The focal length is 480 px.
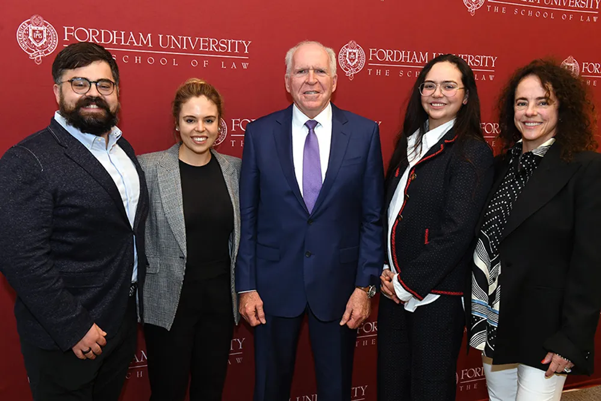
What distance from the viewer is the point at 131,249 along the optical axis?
6.49 ft

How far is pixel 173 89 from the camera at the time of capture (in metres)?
2.63

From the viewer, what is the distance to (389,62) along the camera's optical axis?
303cm

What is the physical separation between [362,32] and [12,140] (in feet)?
6.64

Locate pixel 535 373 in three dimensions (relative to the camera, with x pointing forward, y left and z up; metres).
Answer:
(1.89, -0.92, -0.68)

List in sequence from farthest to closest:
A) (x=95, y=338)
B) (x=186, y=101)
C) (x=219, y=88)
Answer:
(x=219, y=88)
(x=186, y=101)
(x=95, y=338)

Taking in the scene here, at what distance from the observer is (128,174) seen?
200 centimetres

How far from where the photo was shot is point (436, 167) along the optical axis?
6.75 ft

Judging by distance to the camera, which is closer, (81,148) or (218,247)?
(81,148)

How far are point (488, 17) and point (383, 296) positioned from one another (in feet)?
6.92

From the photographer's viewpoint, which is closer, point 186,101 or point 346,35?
point 186,101

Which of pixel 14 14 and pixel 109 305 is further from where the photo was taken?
pixel 14 14

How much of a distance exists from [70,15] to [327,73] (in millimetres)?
1316

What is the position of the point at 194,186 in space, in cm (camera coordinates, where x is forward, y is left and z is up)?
(221, 49, 6)

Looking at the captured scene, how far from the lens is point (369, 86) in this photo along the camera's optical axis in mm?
3033

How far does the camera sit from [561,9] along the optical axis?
3375 mm

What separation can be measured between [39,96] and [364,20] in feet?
6.10

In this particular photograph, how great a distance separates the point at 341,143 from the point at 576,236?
1.01 m

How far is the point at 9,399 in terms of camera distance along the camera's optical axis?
100 inches

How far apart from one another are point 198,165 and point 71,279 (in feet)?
2.46

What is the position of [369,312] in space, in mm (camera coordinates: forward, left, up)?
(2297, -328, -533)

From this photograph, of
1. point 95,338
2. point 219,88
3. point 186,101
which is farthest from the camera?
point 219,88

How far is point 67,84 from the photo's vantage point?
1855 millimetres
